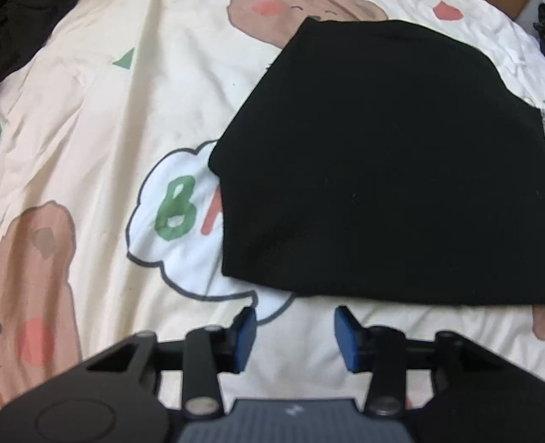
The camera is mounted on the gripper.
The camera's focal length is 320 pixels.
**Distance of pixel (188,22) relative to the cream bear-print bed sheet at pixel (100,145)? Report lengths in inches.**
Roughly 7.4 inches in a straight line.

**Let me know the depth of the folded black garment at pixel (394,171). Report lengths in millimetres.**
209 millimetres or so.

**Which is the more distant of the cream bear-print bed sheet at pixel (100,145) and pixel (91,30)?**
Pixel (91,30), by depth.

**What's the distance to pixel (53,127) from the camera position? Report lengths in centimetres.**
I'd estimate 23.8 centimetres.

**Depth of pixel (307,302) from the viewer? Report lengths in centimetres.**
About 19.6 centimetres.

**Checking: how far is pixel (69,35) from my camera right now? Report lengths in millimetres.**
Looks like 293 millimetres.

